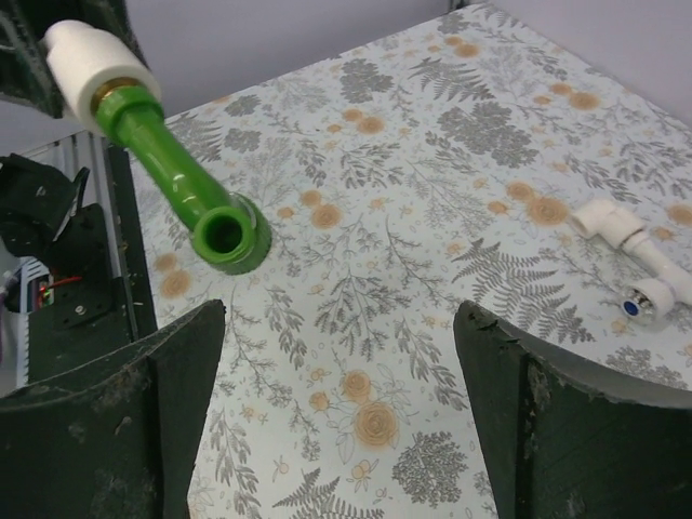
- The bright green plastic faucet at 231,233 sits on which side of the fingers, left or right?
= left
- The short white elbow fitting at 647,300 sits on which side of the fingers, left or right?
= right
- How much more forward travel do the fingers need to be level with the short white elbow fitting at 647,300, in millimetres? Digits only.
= 130
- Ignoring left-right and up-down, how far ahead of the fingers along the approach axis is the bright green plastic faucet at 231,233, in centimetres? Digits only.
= 2.4
